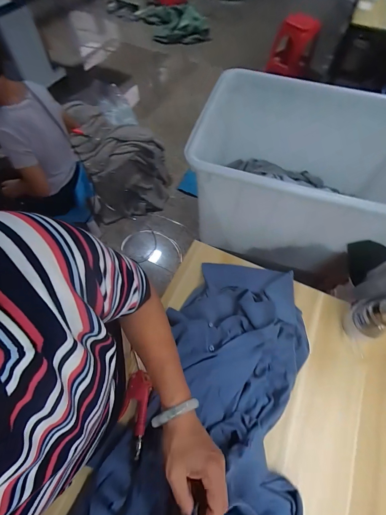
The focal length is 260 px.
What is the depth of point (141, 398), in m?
0.553
